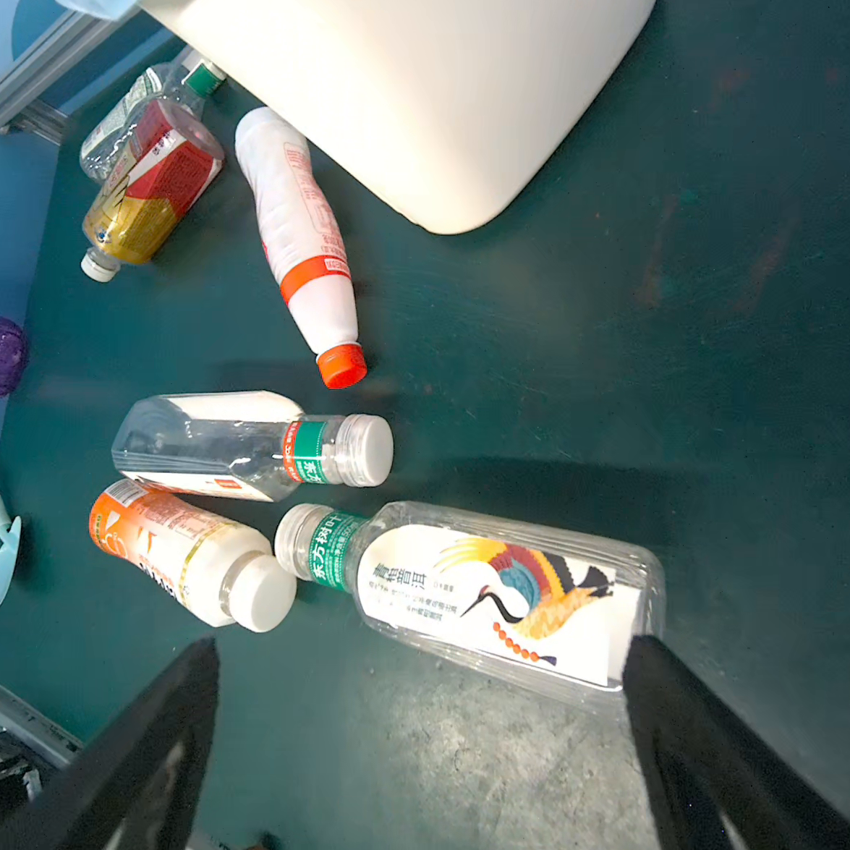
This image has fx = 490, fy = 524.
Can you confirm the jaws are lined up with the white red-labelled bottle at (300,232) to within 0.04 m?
No

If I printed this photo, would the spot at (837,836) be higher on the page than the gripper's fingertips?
No

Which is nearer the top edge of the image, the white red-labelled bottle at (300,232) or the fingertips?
The white red-labelled bottle at (300,232)

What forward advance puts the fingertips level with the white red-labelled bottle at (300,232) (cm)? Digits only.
27.9

